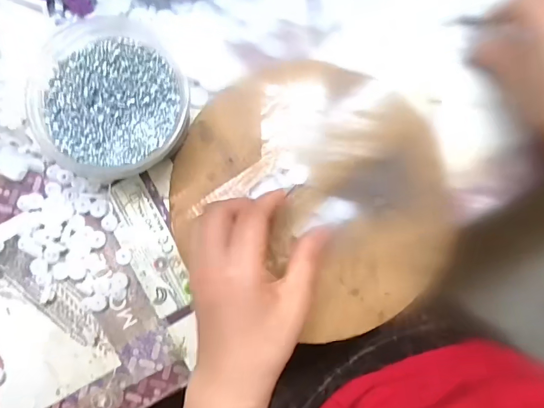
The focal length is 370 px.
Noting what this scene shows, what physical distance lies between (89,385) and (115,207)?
14.1cm

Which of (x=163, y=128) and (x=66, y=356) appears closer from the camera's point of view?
(x=163, y=128)

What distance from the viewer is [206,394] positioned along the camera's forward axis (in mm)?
236

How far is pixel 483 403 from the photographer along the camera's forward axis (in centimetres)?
21.5

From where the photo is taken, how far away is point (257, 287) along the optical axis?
22.7 cm

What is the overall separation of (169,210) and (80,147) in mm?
78

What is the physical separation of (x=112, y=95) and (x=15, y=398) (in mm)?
246

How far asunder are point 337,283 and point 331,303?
16 mm

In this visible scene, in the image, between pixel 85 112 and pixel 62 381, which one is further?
pixel 62 381

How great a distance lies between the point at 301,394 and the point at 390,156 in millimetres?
267

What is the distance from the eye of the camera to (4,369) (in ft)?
1.003

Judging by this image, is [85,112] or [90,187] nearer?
[85,112]

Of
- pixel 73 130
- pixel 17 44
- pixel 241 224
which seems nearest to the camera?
pixel 241 224

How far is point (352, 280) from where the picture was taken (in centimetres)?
29.3

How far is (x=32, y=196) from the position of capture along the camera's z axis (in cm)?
31.4

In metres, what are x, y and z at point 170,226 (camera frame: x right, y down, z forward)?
(-0.082, 0.018, 0.308)

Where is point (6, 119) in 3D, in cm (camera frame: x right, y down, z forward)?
(-19.7, -6.3, 29.5)

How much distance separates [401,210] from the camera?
29.5 centimetres

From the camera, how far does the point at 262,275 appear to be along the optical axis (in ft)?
0.757

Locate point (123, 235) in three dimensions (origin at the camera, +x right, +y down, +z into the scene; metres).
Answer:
(-0.118, 0.026, 0.310)

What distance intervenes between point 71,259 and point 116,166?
95mm

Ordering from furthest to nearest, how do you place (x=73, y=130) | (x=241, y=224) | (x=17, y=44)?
(x=17, y=44) → (x=73, y=130) → (x=241, y=224)

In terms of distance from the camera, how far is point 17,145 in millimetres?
317
